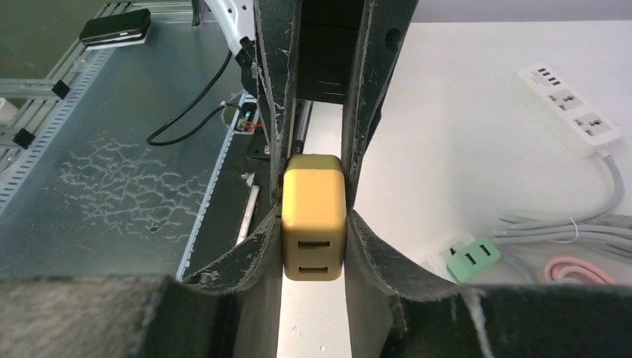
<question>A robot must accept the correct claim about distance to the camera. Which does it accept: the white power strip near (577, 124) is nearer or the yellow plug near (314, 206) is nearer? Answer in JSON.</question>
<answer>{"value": "the yellow plug is nearer"}</answer>
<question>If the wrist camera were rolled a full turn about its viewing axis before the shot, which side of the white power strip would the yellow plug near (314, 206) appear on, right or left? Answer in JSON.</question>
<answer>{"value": "left"}</answer>
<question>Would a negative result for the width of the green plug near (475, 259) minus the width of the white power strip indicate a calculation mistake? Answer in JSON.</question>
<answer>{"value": "no"}</answer>
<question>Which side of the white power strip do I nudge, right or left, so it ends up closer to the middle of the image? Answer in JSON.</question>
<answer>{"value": "right"}</answer>
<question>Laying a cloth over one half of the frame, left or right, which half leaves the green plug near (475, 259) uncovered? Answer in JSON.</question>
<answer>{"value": "left"}</answer>
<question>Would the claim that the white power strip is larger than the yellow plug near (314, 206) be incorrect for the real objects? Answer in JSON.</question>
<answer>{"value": "no"}</answer>
